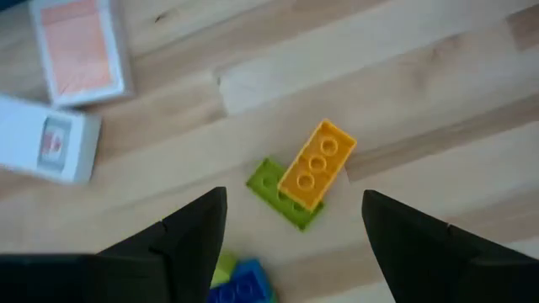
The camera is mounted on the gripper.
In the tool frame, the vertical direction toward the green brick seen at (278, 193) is down.
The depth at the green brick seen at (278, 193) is 22.5 cm.
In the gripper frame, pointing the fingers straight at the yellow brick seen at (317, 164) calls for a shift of 2.6 cm right and 2.6 cm down.
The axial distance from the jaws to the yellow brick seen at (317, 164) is 9.5 cm.
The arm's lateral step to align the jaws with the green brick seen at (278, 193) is 0.4 cm left.
